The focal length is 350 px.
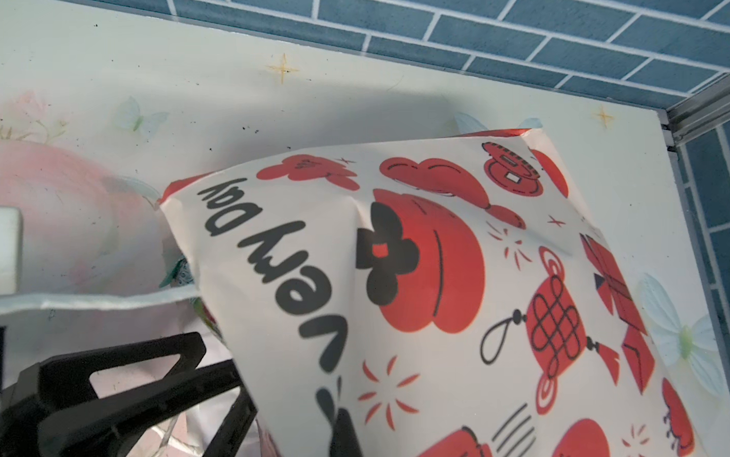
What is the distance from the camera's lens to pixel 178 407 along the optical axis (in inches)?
4.12

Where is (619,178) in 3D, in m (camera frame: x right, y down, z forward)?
(0.282, -0.053, 0.429)

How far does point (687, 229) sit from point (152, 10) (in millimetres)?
639

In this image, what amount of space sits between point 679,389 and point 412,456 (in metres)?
0.39

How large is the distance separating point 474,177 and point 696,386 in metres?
0.35

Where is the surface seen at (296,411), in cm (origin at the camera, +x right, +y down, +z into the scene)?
(-1.5, 3.6, 7.3)

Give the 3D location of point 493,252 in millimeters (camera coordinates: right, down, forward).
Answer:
(50, 9, 146)

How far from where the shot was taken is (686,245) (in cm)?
42.6

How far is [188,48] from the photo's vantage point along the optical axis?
333 mm

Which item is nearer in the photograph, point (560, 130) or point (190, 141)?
point (190, 141)

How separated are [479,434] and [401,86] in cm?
33.5

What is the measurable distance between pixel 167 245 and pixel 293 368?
0.816 feet

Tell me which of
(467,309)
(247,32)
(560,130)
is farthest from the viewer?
(560,130)

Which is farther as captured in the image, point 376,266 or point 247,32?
point 247,32

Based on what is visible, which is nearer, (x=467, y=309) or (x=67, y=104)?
(x=467, y=309)

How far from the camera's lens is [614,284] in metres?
0.20

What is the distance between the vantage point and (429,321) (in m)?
0.12

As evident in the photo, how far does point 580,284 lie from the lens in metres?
0.17

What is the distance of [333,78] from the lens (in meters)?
0.37

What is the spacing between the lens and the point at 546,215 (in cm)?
20.4

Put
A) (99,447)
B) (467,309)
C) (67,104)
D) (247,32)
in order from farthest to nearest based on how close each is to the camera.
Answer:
(247,32) > (67,104) > (467,309) > (99,447)

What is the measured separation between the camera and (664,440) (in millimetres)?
176

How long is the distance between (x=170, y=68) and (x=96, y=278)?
0.20m
